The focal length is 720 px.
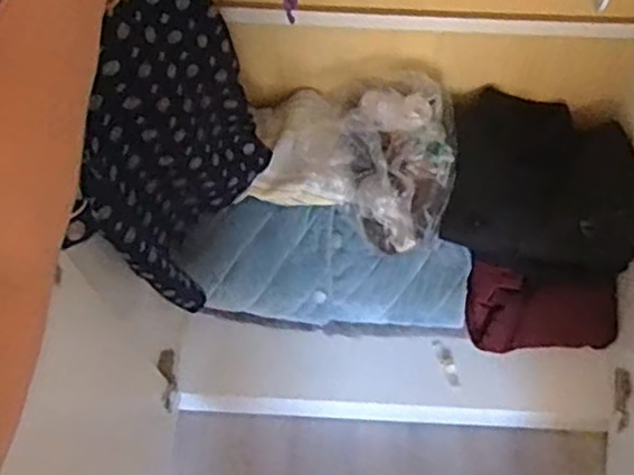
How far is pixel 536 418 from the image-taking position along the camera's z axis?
4.195ft

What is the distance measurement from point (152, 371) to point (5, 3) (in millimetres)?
853

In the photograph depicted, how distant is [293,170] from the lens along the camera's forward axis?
1.113 metres

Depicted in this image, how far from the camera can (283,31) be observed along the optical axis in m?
1.131

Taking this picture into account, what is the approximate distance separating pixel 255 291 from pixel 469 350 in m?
0.423

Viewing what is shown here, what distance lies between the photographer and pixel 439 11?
1.071 meters

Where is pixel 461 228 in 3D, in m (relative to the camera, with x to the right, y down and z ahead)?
(0.222, -0.015, 1.095)

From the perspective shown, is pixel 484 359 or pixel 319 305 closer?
pixel 319 305

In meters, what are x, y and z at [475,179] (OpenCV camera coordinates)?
(0.254, -0.094, 1.133)

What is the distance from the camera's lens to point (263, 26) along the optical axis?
1.120 meters

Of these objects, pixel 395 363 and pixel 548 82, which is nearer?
pixel 548 82

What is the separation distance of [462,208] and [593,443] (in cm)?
47.7

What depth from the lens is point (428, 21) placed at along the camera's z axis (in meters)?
1.097

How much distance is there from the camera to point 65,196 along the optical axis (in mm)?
373

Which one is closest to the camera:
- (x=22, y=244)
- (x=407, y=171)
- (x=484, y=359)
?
(x=22, y=244)

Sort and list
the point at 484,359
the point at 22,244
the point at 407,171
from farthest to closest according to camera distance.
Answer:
the point at 484,359, the point at 407,171, the point at 22,244

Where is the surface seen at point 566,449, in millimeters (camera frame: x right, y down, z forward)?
(429, 360, 1253)

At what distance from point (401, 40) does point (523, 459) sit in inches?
29.49

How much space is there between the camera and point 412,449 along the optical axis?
132.7cm

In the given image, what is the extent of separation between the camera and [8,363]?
32.6 centimetres

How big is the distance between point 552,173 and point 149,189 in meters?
0.629

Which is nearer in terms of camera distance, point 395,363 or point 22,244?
point 22,244

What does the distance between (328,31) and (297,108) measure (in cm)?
14.0
